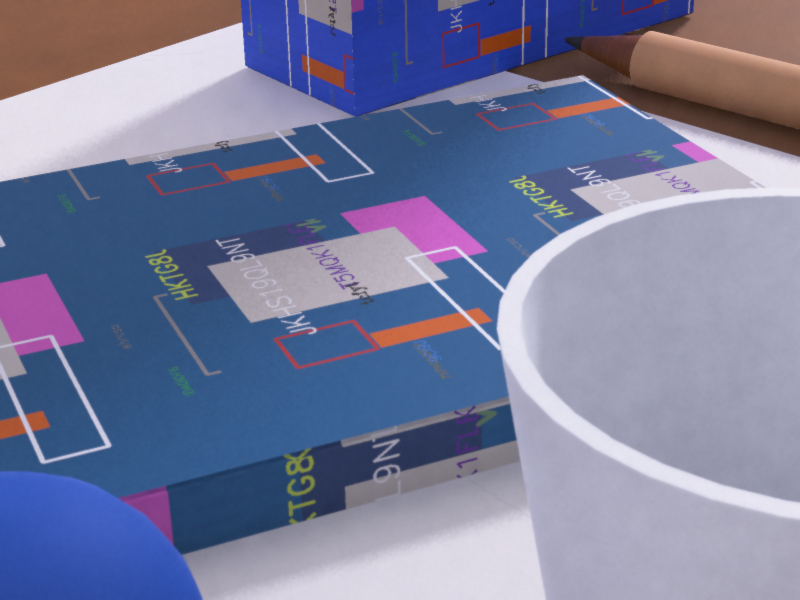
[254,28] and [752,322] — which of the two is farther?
[254,28]

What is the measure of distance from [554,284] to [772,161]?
9.60 inches

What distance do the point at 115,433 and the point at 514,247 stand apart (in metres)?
0.112

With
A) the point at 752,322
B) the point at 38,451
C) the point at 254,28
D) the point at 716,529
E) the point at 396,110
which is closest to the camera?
the point at 716,529

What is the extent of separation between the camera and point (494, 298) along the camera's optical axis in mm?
348

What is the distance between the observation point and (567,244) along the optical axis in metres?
0.227

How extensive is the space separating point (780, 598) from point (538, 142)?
0.261 meters

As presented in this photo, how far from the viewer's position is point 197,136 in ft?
1.559

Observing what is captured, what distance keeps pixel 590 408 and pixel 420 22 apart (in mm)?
272

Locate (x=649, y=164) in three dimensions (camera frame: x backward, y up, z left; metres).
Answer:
(-0.412, 0.035, -0.065)

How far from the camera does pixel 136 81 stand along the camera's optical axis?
51.8 centimetres

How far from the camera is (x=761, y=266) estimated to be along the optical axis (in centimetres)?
24.4

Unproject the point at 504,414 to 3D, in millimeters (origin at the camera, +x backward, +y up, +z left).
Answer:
(-312, -23, -21)

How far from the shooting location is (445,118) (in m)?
0.443

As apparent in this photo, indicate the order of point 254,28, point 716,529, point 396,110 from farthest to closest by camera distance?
point 254,28
point 396,110
point 716,529

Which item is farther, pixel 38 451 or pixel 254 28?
pixel 254 28

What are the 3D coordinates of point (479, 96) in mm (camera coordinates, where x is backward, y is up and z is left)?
(-457, 59, -23)

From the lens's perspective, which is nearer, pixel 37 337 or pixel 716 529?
pixel 716 529

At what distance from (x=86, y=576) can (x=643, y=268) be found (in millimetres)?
93

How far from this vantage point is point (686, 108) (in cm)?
49.0

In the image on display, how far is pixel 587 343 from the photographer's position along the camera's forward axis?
0.234 m

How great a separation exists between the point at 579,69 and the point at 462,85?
0.042 m

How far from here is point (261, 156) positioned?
0.421m
